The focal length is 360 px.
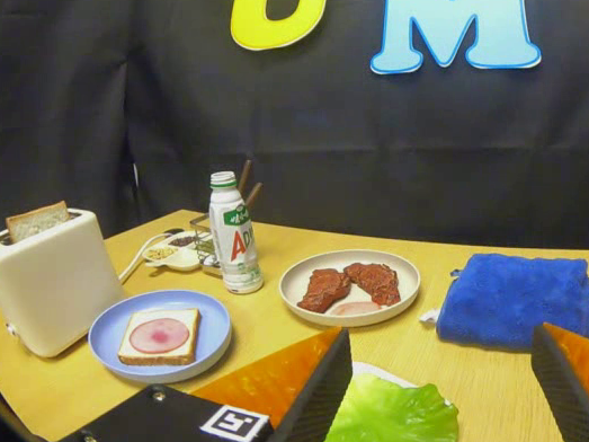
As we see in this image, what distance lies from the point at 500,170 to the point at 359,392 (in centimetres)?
56.5

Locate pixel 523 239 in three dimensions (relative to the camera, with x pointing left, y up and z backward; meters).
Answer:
(-0.466, -0.055, -0.646)

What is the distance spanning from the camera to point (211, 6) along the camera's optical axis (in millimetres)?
830

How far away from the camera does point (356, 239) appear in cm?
73.8

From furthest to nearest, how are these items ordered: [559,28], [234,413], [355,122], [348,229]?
[348,229], [355,122], [559,28], [234,413]

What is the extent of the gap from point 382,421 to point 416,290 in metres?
0.24

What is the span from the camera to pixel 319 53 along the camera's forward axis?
73.5cm

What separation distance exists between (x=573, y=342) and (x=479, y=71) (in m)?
0.67

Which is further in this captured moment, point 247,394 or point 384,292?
point 384,292

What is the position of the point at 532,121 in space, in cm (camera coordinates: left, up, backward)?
(-44.4, 22.0, -55.9)

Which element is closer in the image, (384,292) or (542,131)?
(384,292)

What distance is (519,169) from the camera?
1.983ft

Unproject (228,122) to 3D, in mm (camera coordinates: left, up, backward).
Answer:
(185, 272, -892)

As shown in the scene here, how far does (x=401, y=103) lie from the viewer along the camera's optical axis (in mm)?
683

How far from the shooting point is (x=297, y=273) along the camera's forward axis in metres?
0.59

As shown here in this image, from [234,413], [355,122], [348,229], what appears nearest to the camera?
[234,413]

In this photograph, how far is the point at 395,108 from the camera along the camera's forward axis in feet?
2.27

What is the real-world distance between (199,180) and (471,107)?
2.422 feet

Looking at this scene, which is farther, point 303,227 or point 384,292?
point 303,227

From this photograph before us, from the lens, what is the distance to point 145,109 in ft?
3.37

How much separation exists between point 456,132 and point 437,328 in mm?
466

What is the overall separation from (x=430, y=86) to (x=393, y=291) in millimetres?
469

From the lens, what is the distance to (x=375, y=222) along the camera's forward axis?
79.5 cm
